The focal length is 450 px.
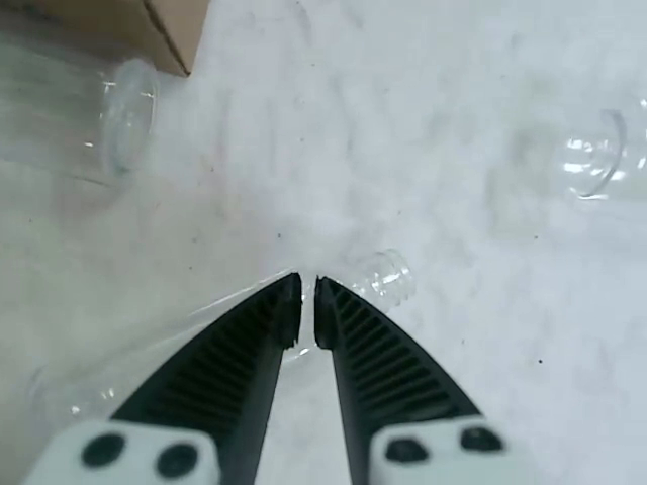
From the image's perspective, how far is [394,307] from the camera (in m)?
0.166

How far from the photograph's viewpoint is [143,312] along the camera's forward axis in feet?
0.519

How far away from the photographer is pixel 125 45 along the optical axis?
0.150 metres

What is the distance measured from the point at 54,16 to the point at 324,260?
118mm

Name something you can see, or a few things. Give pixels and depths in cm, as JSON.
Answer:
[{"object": "open bottle", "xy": [384, 278], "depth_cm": 16.5}]

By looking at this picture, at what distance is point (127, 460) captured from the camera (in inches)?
2.77

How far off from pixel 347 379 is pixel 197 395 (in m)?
0.032

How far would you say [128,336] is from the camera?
158mm

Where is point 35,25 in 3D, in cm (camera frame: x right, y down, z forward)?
(-9.8, -7.2, 15.0)

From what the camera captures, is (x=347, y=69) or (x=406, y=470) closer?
(x=406, y=470)

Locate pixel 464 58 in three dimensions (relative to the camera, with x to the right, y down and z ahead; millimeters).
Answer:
(49, -68, 169)

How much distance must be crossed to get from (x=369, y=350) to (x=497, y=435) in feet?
0.118

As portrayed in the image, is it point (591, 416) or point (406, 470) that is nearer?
point (406, 470)

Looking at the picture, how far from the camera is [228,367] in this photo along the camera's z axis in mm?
100

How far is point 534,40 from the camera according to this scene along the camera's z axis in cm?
17.2

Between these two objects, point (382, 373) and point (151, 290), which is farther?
point (151, 290)

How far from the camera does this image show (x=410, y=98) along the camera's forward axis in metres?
0.167

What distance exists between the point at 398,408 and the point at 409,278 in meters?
0.081
